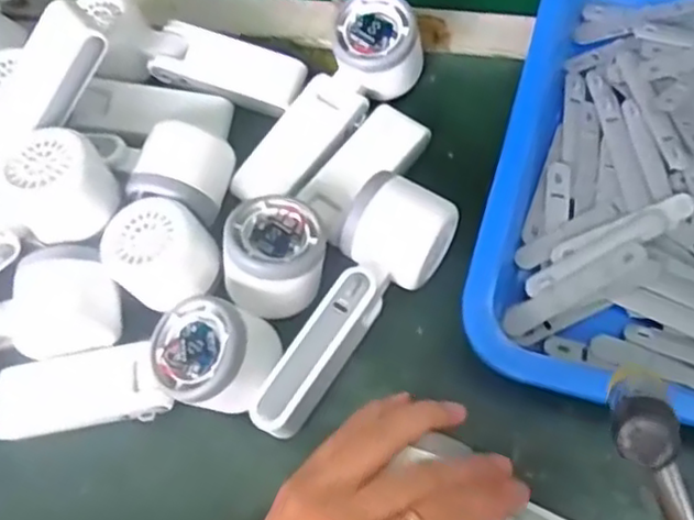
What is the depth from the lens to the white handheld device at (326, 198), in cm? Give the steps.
Edges: (386, 104), (237, 304)
Physical size parallel to the image plane ≈ 15.4 cm
Size in the image = sqrt((386 - 237)^2 + (304 - 104)^2) = 249 px
Focal length ≈ 730 px
Distance = focal length * physical size / size in the image = 730 * 15.4 / 249 = 45.1 cm
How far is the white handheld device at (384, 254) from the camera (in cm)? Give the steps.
Edges: (413, 182), (286, 438)
Physical size parallel to the image plane ≈ 16.5 cm
Size in the image = sqrt((413 - 286)^2 + (438 - 182)^2) = 286 px
Distance = focal length * physical size / size in the image = 730 * 16.5 / 286 = 42.1 cm
